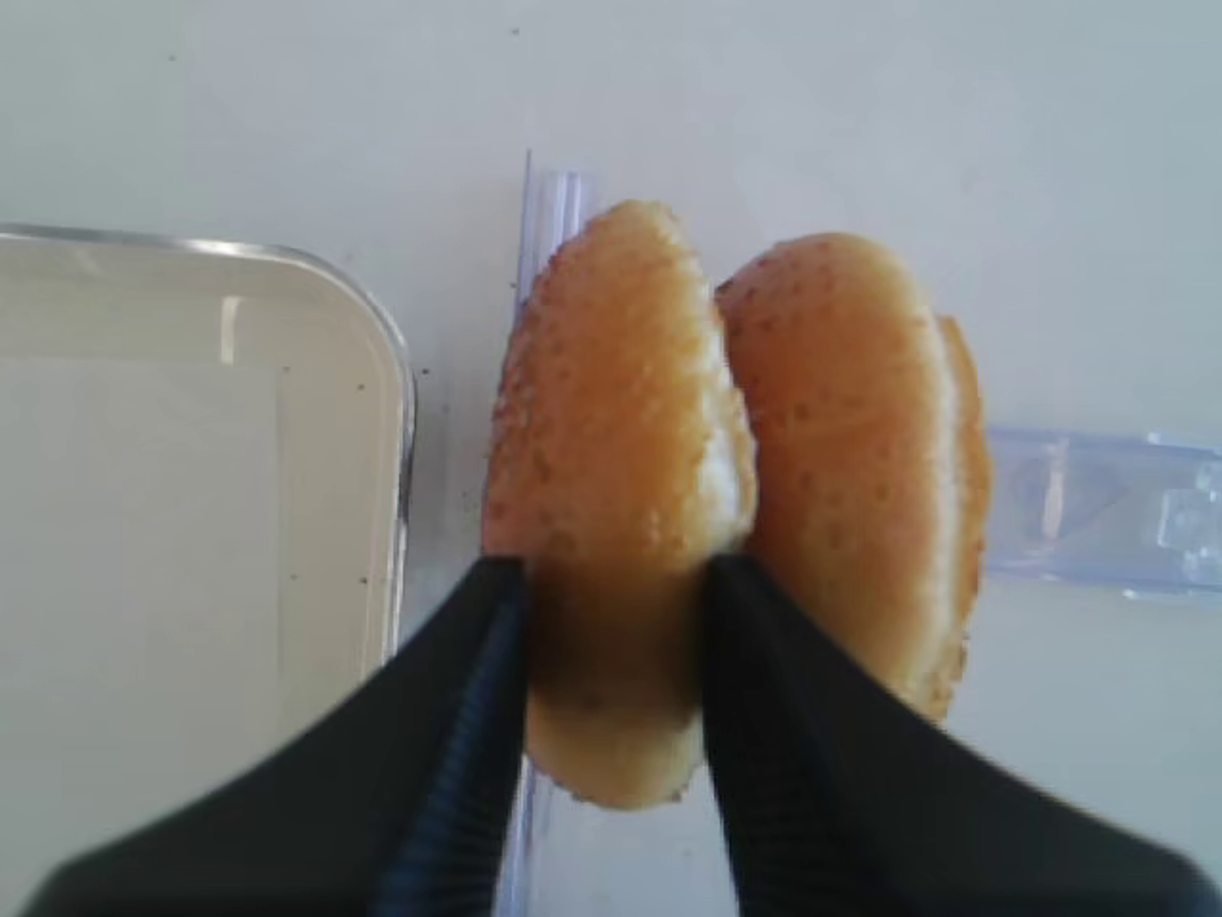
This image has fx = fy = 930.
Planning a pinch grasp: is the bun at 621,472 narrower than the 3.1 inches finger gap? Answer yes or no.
yes
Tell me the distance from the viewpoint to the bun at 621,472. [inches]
roughly 4.3 inches
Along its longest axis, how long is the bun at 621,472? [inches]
roughly 3.2 inches
